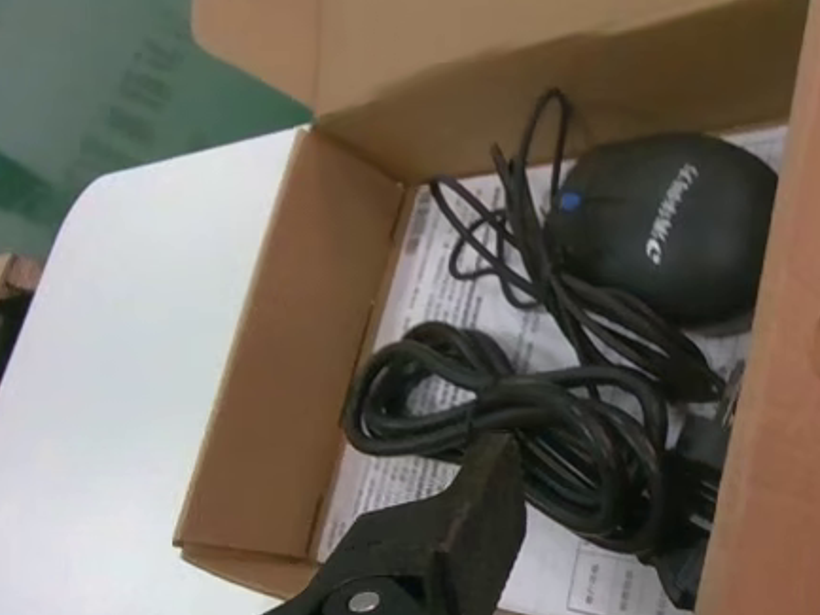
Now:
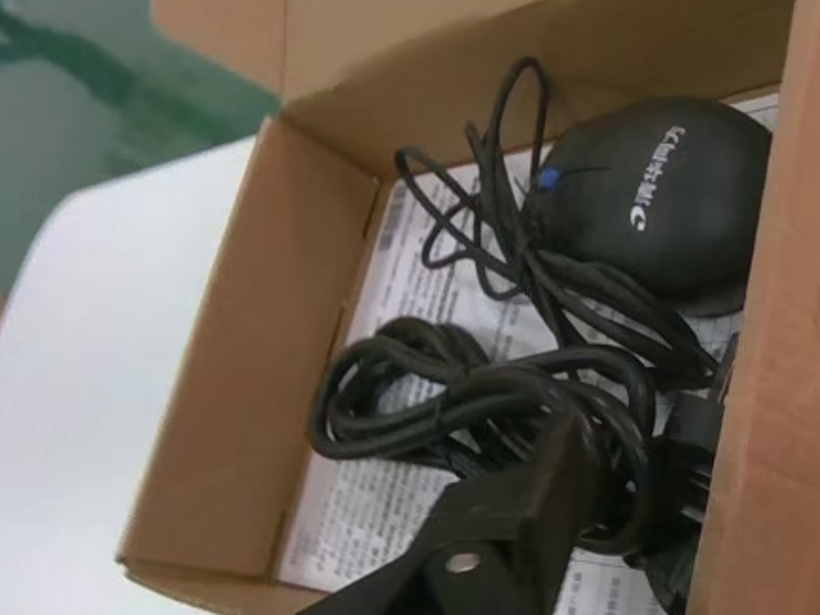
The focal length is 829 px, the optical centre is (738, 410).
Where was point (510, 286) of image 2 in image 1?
[531, 300]
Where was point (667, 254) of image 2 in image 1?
[679, 283]
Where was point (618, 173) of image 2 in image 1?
[635, 206]
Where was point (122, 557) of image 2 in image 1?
[178, 541]
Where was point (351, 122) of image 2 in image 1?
[380, 133]
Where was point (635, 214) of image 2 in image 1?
[650, 247]
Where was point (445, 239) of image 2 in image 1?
[469, 251]
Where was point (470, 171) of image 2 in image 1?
[491, 182]
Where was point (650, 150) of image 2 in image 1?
[665, 187]
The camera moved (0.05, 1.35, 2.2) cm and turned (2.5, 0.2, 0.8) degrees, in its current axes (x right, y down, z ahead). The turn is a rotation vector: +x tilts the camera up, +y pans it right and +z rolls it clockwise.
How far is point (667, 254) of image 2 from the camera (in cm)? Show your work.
In image 1: (679, 283)
Lens distortion: small
Without the rotation = (679, 283) rotated by (-2.5, -0.2, -0.8) degrees = (675, 321)
Shift in y = 321 − 254 = 67 px
Pixels from centre = 321 − 410 = -89 px
Depth = (focal length × move down − pixels from centre × move ahead) ÷ shift = (829 × 1.35 − (-89) × 2.2) ÷ 67 = (1119.15 − (-195.8)) ÷ 67 = 1314.95 ÷ 67 = 19.6 cm
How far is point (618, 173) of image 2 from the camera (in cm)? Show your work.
In image 1: (635, 206)
Lens distortion: small
Without the rotation = (635, 206) rotated by (-2.5, -0.2, -0.8) degrees = (631, 245)
Shift in y = 245 − 173 = 72 px
Pixels from centre = 245 − 410 = -165 px
Depth = (focal length × move down − pixels from centre × move ahead) ÷ shift = (829 × 1.35 − (-165) × 2.2) ÷ 72 = (1119.15 − (-363)) ÷ 72 = 1482.15 ÷ 72 = 20.6 cm
